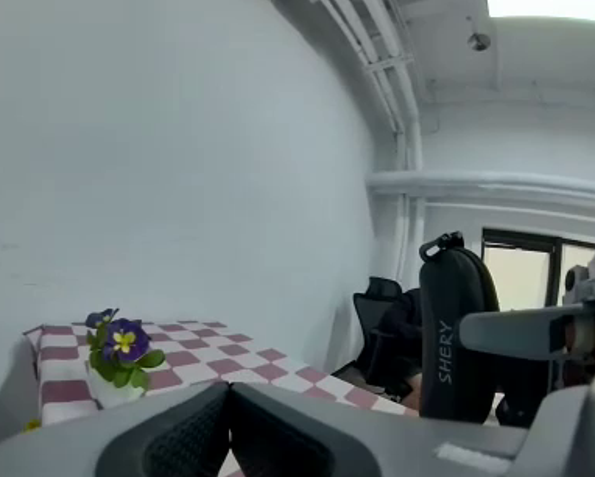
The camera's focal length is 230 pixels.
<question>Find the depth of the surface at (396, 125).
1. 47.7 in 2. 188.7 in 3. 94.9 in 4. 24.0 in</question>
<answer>3</answer>
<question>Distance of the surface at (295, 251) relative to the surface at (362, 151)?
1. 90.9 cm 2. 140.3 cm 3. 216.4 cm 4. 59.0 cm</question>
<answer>2</answer>
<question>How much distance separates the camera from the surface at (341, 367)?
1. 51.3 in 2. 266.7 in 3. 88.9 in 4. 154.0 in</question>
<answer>3</answer>
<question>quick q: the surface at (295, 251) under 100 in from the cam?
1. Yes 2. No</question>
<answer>1</answer>
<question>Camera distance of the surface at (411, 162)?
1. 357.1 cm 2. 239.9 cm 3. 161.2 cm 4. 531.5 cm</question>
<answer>2</answer>
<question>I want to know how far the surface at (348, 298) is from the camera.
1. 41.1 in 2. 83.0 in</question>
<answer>2</answer>
